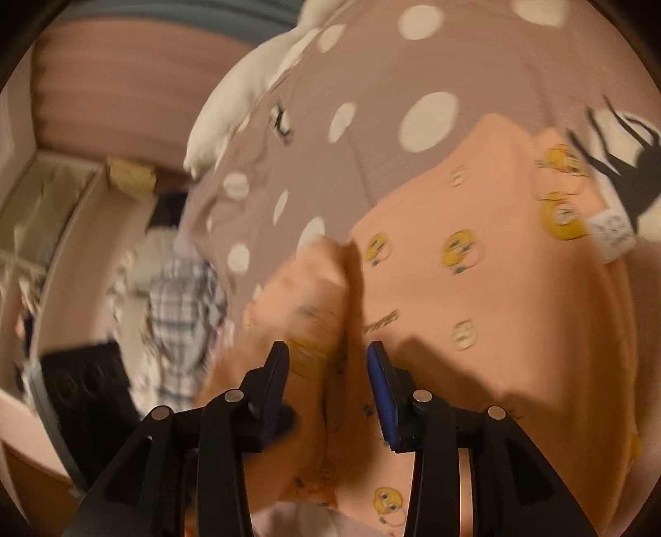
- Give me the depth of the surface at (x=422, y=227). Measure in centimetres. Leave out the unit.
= 15.0
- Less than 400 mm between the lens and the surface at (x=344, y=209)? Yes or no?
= Yes
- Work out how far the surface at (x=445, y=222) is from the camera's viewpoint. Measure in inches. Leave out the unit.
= 5.4
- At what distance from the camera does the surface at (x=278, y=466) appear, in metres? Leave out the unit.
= 0.098
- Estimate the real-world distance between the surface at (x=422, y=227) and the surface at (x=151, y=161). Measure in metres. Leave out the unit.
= 1.777
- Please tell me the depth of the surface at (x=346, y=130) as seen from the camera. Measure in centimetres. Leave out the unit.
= 29.8
